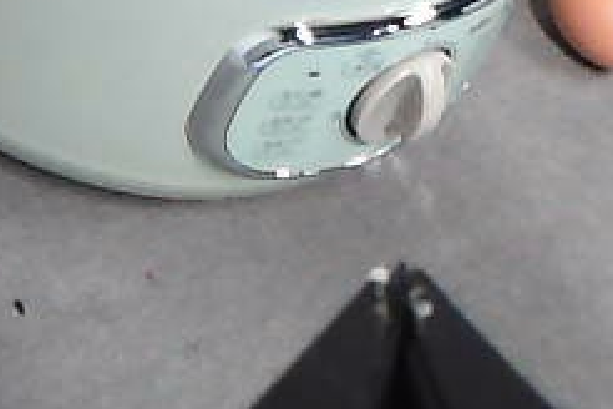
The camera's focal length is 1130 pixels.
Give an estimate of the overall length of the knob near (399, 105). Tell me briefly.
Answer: About 3.6cm.
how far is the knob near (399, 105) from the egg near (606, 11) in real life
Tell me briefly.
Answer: Just about 19.4cm.
